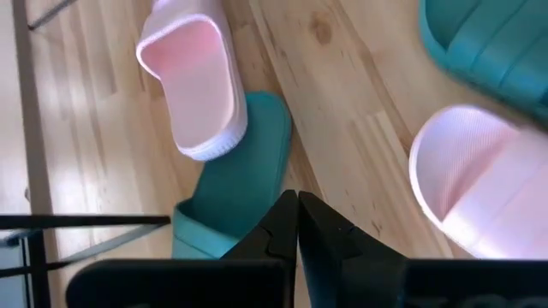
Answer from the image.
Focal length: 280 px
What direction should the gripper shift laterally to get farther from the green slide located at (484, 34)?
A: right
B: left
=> B
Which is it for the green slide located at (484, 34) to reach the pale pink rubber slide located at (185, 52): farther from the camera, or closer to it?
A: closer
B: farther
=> B
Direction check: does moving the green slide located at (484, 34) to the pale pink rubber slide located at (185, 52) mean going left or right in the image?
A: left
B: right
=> A
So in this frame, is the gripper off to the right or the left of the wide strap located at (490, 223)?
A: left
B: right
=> A
